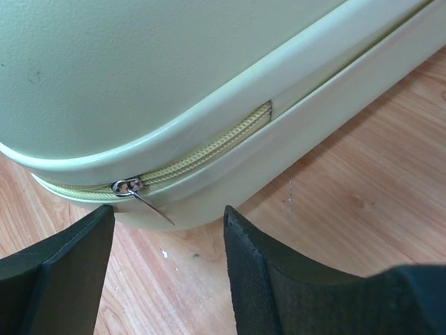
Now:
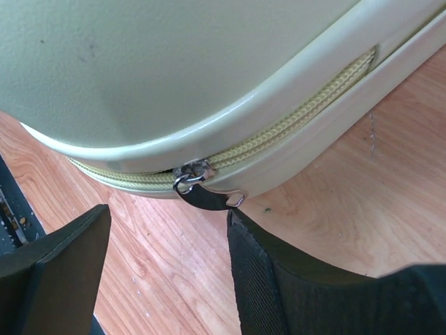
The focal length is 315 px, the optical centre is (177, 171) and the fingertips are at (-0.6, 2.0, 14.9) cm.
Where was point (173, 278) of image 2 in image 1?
[105, 311]
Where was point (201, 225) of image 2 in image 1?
[138, 264]
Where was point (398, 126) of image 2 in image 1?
[310, 194]
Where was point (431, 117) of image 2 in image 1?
[335, 189]
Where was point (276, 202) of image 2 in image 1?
[204, 248]
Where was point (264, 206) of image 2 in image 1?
[193, 251]
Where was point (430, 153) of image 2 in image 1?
[332, 220]
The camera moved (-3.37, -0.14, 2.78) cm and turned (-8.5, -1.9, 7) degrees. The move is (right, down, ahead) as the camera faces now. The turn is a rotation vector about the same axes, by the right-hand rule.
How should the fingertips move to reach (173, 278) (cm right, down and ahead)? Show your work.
Same point in image 1: (105, 311)
Lens distortion: small
Corrected for the turn = (105, 311) rotated by (8.5, 1.9, -7) degrees = (133, 264)
Disparity in x = 133 - 173 = -40 px
Pixels from centre = 133 - 177 = -44 px
Depth = (focal length * move right - pixels from centre * move ahead) / disparity = (315 * (-3.37) - (-44) * 2.78) / (-40) = (-1061.55 - (-122.32)) / (-40) = -939.23 / (-40) = 23.5 cm
Right of the camera = (x - centre x) * depth / focal length = (173 - 177) * 23.5 / 315 = -0.3 cm
Down from the camera = (y - centre y) * depth / focal length = (278 - 171) * 23.5 / 315 = 8.0 cm
Offset = (right, down, depth) - fingertips = (-0.3, 8.0, 23.5) - (-0.6, 2.0, 14.9) = (0.3, 6.0, 8.6) cm
Would the fingertips close on that exact spot? no
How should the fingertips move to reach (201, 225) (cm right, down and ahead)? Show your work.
Same point in image 1: (138, 264)
Lens distortion: small
Corrected for the turn = (138, 264) rotated by (8.5, 1.9, -7) degrees = (158, 218)
Disparity in x = 158 - 201 = -43 px
Pixels from centre = 158 - 177 = -19 px
Depth = (focal length * move right - pixels from centre * move ahead) / disparity = (315 * (-3.37) - (-19) * 2.78) / (-43) = (-1061.55 - (-52.82)) / (-43) = -1008.73 / (-43) = 23.5 cm
Right of the camera = (x - centre x) * depth / focal length = (201 - 177) * 23.5 / 315 = 1.8 cm
Down from the camera = (y - centre y) * depth / focal length = (225 - 171) * 23.5 / 315 = 4.0 cm
Offset = (right, down, depth) - fingertips = (1.8, 4.0, 23.5) - (-0.6, 2.0, 14.9) = (2.4, 2.0, 8.6) cm
Would the fingertips close on that exact spot? no
